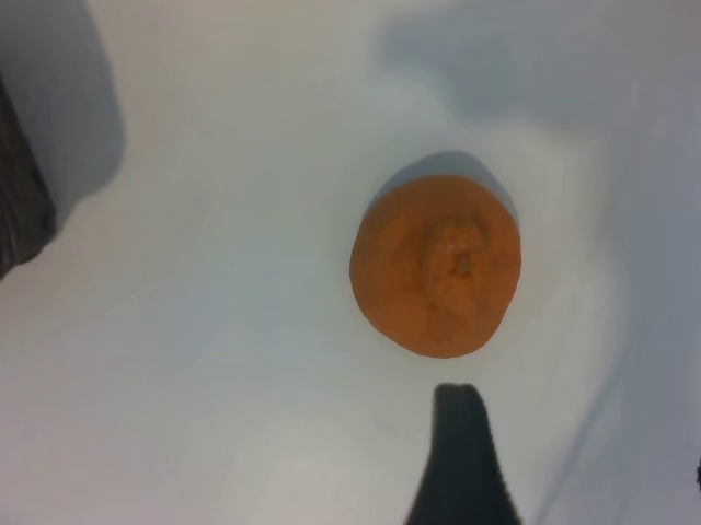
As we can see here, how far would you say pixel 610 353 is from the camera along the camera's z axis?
13.87 inches

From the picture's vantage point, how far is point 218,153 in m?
0.32

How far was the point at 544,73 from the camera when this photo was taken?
0.34 meters

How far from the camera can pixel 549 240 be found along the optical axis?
0.35 meters

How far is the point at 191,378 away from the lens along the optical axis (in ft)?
1.10

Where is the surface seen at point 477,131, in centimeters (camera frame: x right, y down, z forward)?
(7.5, -7.2, 34.1)

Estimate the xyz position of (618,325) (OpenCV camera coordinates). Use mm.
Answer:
(165, 47, 353)

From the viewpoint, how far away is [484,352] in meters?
0.35

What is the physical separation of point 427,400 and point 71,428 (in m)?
0.21

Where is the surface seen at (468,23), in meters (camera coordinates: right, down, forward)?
(0.068, -0.136, 0.337)

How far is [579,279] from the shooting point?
354 mm

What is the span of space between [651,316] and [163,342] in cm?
29.8

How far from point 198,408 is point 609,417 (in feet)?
0.82

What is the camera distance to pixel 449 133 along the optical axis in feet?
1.11

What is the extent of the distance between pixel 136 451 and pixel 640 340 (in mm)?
314

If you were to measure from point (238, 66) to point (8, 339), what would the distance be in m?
0.20

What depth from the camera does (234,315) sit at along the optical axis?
0.33m

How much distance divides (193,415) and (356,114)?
20.3 centimetres
